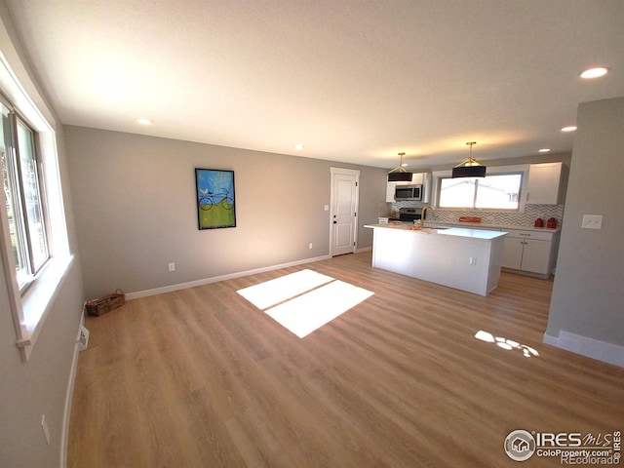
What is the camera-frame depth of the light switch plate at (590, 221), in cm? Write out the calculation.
Edge pixels: (581, 221), (602, 221)
Actual span parallel to the image plane ≈ 18.8 cm
Span in the image = 602 - 581 = 21 px
Focal length ≈ 250 px
Distance = focal length * actual span / span in the image = 250 * 18.8 / 21 = 223.8 cm
